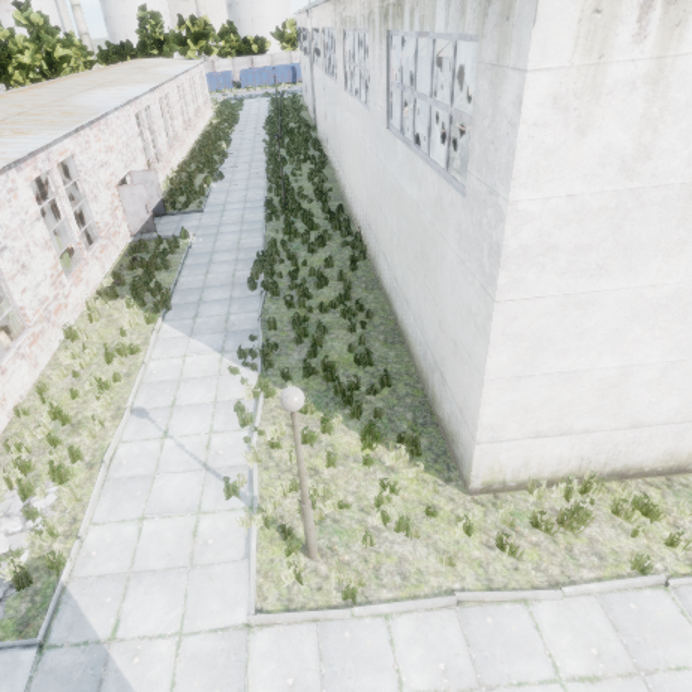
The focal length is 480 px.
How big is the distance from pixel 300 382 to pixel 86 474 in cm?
497

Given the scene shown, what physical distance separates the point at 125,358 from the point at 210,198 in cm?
1392

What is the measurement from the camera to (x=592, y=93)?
206 inches

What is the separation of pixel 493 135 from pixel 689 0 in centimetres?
205

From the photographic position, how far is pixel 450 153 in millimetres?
7833

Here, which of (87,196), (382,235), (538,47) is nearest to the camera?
(538,47)

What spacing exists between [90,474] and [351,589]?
18.7 ft

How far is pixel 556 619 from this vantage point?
23.7 ft

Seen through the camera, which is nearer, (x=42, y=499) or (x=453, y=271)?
(x=453, y=271)

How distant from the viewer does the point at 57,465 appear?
9.18 m

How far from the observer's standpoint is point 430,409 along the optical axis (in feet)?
35.0

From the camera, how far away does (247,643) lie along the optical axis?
6909 mm

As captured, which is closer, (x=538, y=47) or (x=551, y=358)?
(x=538, y=47)

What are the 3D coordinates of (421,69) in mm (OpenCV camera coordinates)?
(5241, -19605, 33492)

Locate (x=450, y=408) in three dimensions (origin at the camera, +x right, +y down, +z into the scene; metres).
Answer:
(1.89, 1.13, 9.29)

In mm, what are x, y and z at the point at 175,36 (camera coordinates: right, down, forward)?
(-25824, -46939, 67697)

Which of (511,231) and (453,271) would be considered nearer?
(511,231)

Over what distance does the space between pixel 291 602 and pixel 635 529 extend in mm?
5409

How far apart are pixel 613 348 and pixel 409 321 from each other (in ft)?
16.6

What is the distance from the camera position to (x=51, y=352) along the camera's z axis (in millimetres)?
12781

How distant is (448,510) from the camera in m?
8.64

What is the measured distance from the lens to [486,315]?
695 cm

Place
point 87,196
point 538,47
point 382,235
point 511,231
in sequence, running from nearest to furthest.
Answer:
point 538,47 → point 511,231 → point 382,235 → point 87,196
